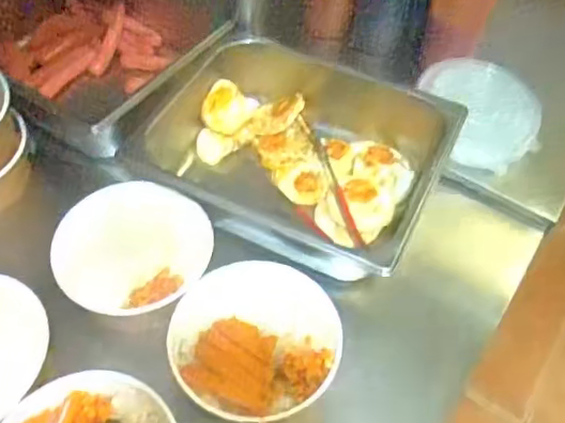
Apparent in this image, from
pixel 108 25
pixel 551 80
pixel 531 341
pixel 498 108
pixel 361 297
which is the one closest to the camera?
pixel 361 297

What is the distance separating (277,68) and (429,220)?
29.2cm

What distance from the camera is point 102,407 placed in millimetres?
543

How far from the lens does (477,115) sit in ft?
2.618

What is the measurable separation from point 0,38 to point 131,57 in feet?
0.587

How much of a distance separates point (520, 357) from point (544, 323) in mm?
111

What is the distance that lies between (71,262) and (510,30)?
1.136 metres

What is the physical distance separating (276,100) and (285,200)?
161mm

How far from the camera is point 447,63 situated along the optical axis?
0.799 m

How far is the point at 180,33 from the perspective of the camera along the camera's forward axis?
0.917 metres

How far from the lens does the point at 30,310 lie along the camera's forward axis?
0.576m

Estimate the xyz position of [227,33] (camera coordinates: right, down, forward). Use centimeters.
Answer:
(-7.3, -23.5, 79.5)

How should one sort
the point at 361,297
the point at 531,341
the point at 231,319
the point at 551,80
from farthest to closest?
1. the point at 531,341
2. the point at 551,80
3. the point at 361,297
4. the point at 231,319

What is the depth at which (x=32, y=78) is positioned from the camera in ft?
2.823

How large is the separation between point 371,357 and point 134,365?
26.0 cm

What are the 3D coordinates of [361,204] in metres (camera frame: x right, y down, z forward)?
(0.093, -0.008, 0.715)

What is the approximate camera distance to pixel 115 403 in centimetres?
54.1

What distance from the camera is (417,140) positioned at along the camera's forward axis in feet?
2.517

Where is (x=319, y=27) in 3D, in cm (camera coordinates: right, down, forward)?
(5.8, -29.2, 95.4)

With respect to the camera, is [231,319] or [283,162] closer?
[231,319]

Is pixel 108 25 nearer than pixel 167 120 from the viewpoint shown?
No

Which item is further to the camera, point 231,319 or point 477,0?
point 477,0

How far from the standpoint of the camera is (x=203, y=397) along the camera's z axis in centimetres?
55.7
